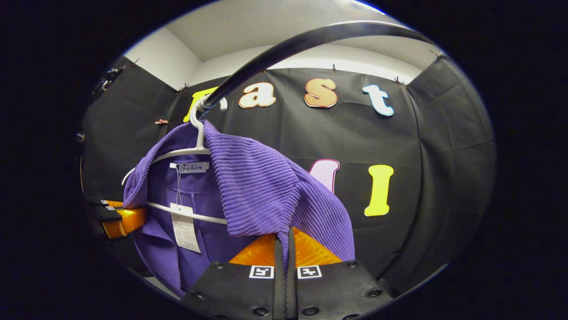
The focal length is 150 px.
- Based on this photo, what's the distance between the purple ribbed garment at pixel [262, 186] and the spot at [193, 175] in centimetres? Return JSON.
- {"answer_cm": 11.5}
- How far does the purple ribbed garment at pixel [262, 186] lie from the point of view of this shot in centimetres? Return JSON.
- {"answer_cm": 13.1}
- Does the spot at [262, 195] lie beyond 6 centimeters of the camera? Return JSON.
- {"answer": true}
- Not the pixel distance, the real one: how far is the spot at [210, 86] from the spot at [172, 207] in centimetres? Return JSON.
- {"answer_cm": 109.7}
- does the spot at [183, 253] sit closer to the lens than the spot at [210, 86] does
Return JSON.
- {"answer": true}
